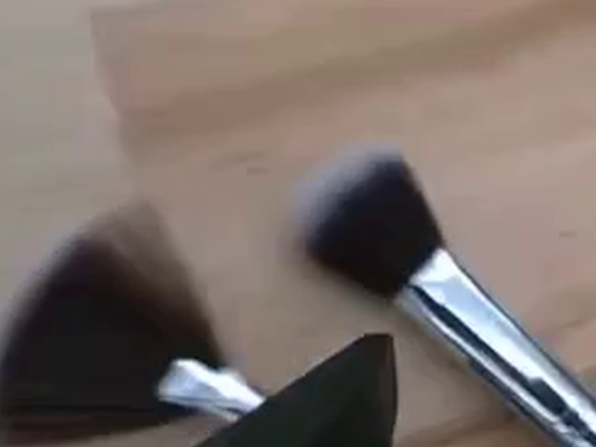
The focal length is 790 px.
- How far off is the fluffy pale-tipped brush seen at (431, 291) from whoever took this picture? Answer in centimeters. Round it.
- I'd estimate 14 centimeters.
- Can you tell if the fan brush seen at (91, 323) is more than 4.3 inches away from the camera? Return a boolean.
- true
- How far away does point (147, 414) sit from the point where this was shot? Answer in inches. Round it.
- About 6 inches.
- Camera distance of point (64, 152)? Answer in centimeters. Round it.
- That's 15 centimeters.
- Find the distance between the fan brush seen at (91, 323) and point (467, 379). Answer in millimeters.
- The distance is about 66 millimeters.
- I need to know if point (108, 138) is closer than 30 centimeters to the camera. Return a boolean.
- true
